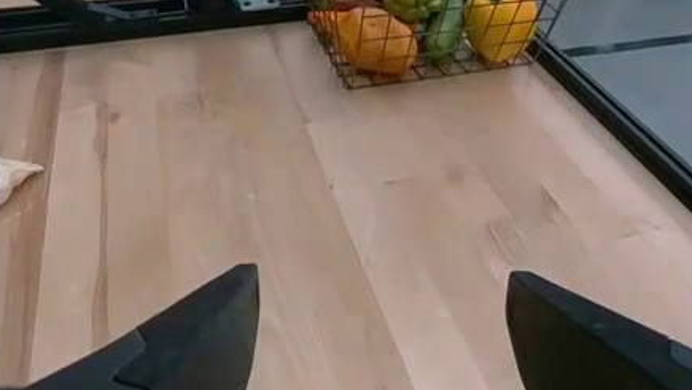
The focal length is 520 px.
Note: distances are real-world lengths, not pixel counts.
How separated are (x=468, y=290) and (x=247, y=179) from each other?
0.21 m

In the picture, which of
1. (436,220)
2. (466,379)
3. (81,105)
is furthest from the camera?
(81,105)

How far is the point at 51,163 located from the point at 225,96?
178 mm

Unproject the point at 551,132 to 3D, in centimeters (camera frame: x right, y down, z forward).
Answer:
(20.8, -6.3, 52.6)

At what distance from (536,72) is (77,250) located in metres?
0.51

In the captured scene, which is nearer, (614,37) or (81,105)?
(81,105)

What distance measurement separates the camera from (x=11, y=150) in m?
0.47

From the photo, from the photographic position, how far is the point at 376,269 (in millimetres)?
397

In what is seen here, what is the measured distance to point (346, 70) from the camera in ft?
1.93

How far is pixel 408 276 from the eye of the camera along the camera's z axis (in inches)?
15.49

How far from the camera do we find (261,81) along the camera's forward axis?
56.7 centimetres

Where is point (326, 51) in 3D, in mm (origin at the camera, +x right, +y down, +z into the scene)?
(-23, -170, 614)

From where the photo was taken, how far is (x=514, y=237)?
0.43m

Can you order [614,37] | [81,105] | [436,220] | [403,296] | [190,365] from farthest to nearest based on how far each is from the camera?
[614,37]
[81,105]
[436,220]
[403,296]
[190,365]

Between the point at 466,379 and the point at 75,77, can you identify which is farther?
the point at 75,77

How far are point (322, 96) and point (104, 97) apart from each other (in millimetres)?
226

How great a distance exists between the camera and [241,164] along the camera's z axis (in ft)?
1.55

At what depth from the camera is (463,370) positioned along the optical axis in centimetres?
34.3

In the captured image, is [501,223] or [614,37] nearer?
[501,223]

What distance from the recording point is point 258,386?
32.8 centimetres

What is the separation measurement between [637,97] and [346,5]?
1.93 m

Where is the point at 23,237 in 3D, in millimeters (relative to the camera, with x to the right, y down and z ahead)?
(-254, 34, 400)

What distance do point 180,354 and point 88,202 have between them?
1.353 ft
